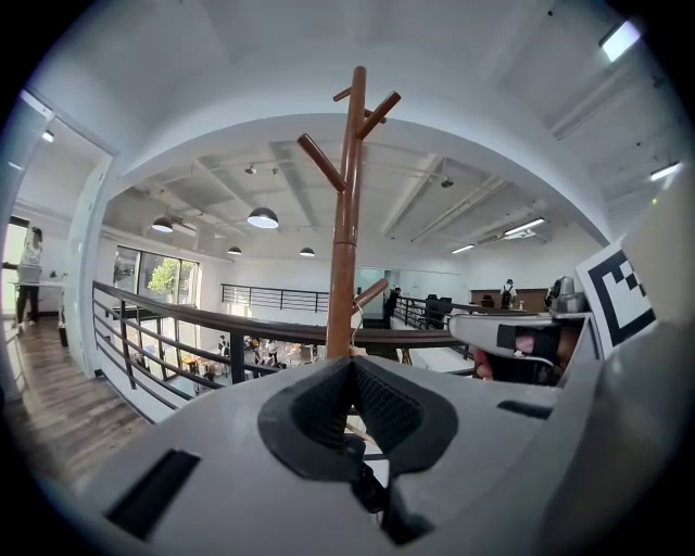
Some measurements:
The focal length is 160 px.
Q: What's the depth to the surface at (267, 194)? (in feet) Roughly is fine.
A: 12 feet
Q: What's the depth to the surface at (463, 282)? (in feet) Roughly is fine.
A: 19 feet
Q: What's the depth to the surface at (380, 244)? (in feet) Roughly is fine.
A: 19 feet
Q: What's the depth to the surface at (416, 186)? (in feet) Roughly is fine.
A: 10 feet
